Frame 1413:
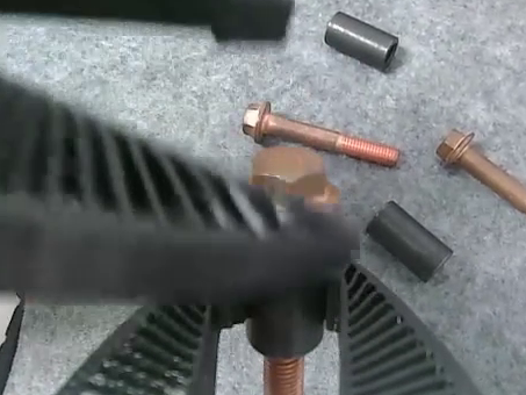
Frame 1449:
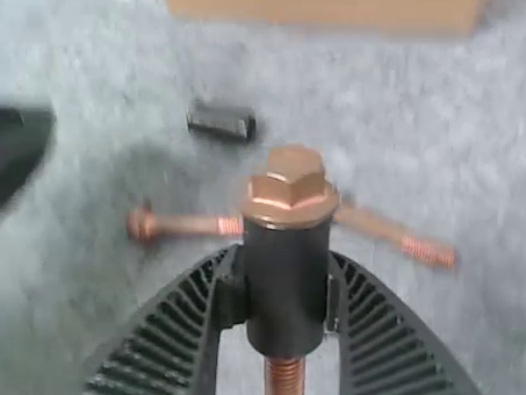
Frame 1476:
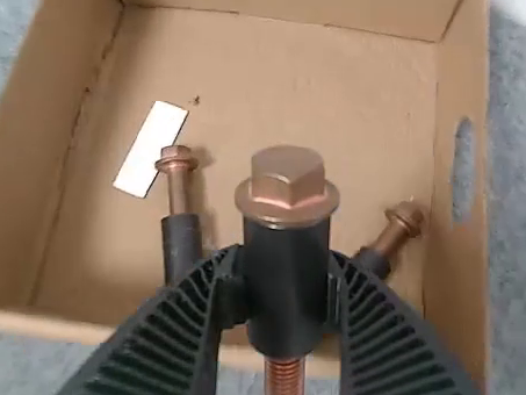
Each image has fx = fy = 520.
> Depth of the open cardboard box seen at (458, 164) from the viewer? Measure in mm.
approximately 269 mm
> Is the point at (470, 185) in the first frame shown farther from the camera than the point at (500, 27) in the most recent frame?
nope
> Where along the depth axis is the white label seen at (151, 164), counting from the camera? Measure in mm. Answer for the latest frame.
approximately 271 mm
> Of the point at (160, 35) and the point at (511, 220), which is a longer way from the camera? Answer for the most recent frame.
the point at (160, 35)
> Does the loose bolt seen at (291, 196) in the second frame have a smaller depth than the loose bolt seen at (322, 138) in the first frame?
yep
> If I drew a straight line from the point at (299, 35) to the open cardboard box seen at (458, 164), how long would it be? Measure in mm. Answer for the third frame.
approximately 114 mm
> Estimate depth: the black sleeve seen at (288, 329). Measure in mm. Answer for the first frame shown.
approximately 118 mm
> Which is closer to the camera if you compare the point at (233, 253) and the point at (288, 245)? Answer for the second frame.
the point at (288, 245)
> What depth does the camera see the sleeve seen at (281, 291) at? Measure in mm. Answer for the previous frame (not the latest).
approximately 113 mm
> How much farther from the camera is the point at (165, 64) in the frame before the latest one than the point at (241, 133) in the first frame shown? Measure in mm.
63 mm
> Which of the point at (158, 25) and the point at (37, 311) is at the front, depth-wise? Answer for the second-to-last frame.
the point at (37, 311)
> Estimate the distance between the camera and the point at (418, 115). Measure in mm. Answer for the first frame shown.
approximately 251 mm
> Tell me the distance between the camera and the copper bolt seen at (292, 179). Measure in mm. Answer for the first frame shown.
approximately 93 mm
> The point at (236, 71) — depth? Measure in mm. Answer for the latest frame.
approximately 288 mm
